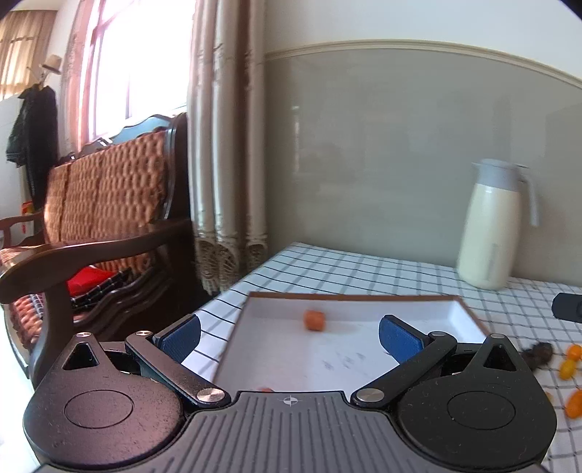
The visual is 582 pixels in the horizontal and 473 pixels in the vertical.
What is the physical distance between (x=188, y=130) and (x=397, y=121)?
541 millimetres

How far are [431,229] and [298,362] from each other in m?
0.470

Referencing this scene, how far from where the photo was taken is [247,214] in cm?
69.9

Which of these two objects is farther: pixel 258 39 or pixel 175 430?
pixel 258 39

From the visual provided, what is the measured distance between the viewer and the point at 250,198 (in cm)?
68.4

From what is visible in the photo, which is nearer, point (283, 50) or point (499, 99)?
point (499, 99)

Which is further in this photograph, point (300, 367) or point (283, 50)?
point (283, 50)

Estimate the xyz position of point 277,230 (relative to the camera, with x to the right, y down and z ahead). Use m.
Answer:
(-0.038, -0.060, 0.769)

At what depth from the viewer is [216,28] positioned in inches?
20.09

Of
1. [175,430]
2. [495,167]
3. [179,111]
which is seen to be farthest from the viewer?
[179,111]

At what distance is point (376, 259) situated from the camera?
0.631 metres

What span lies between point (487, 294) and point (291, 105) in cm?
65.4

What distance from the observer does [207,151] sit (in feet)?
2.053

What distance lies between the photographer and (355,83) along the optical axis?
1.852 feet

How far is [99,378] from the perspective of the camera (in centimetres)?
5.7

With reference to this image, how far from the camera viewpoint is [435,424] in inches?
1.80

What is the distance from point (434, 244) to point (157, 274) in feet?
2.479

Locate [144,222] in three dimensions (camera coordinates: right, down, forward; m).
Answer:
(-0.439, -0.088, 0.732)

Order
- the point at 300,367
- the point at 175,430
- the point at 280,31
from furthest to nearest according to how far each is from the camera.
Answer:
the point at 280,31 > the point at 300,367 > the point at 175,430

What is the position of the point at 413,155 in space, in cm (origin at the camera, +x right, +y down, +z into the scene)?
(28.5, -22.5, 56.2)

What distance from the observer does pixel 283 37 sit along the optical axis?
1.960 feet

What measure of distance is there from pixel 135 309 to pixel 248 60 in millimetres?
713

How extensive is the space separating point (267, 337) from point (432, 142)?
0.545 meters
